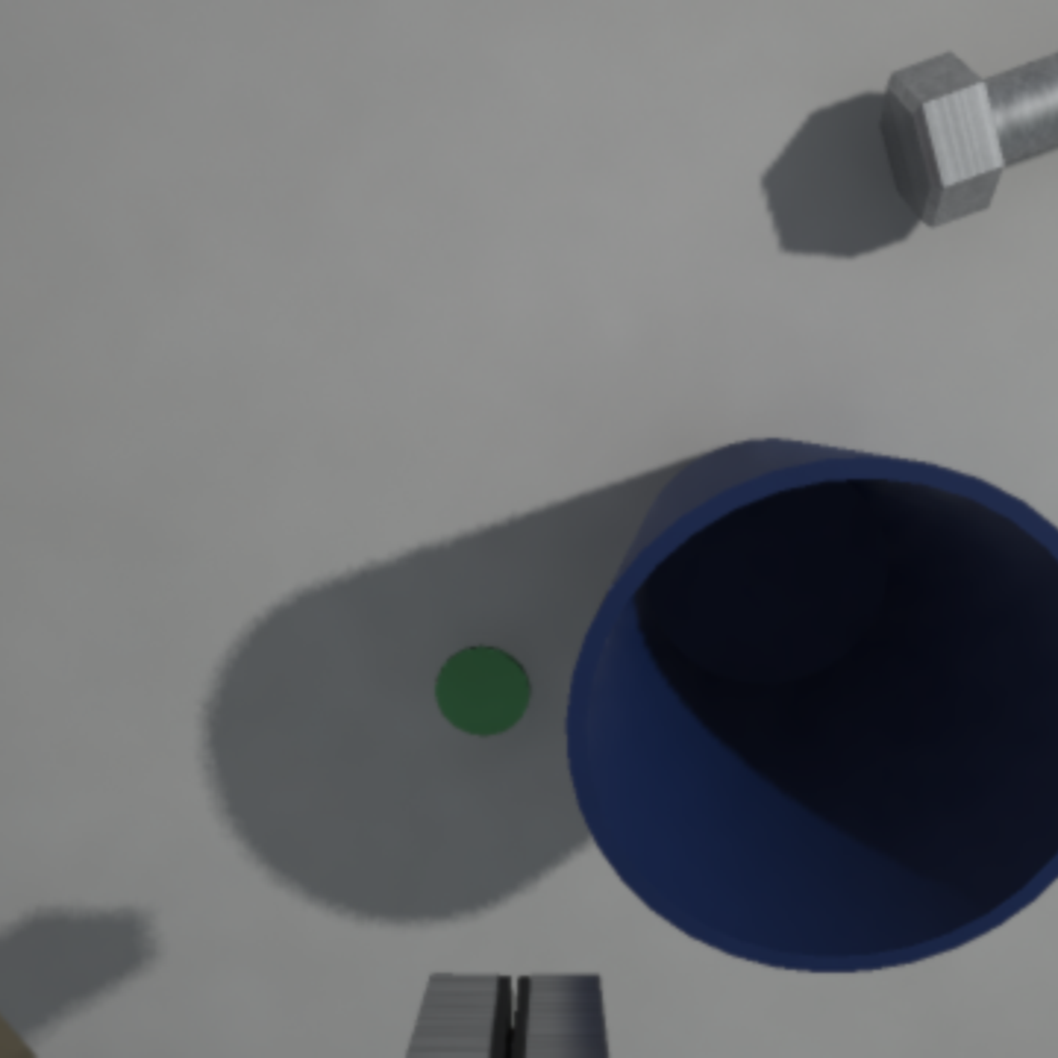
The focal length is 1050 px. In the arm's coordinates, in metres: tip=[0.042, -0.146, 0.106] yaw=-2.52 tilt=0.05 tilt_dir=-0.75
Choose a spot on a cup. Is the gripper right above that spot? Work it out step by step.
Cup: pixel (844, 706)
Going straight down, the gripper lands at: (549, 702)
Gap right in the picture: about 0.061 m
Gap up in the picture: about 0.008 m
Picture right, in the arm's axes = (cos(yaw), sin(yaw)) = (cos(-2.52), sin(-2.52)) = (-0.813, -0.582)
Picture up, in the arm's axes = (-sin(yaw), cos(yaw)) = (0.582, -0.813)
Move = gap right * picture right + gap up * picture up = 0.061 * (-0.813, -0.582) + 0.008 * (0.582, -0.813) = (-0.045, -0.042) m
Target = tip + move = (0.042, -0.146) + (-0.045, -0.042) = (-0.003, -0.188) m
Length of the move = sqrt((-0.045)^2 + (-0.042)^2) = 0.062 m
Lined up (within 0.02 m)? 0.062 >= 0.02, so no
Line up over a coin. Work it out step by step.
Coin: pixel (483, 689)
Going straight down, the gripper lands at: (549, 702)
Gap right in the picture: about -0.015 m
Gap up in the picture: about 0.005 m
Picture right, in the arm's axes = (cos(yaw), sin(yaw)) = (cos(-2.52), sin(-2.52)) = (-0.813, -0.582)
Picture up, in the arm's axes = (-sin(yaw), cos(yaw)) = (0.582, -0.813)
Move = gap right * picture right + gap up * picture up = -0.015 * (-0.813, -0.582) + 0.005 * (0.582, -0.813) = (0.015, 0.005) m
Target = tip + move = (0.042, -0.146) + (0.015, 0.005) = (0.057, -0.141) m
Length of the move = sqrt(0.015^2 + 0.005^2) = 0.016 m
Lined up before moving (within 0.02 m)? 0.016 < 0.02, so yes
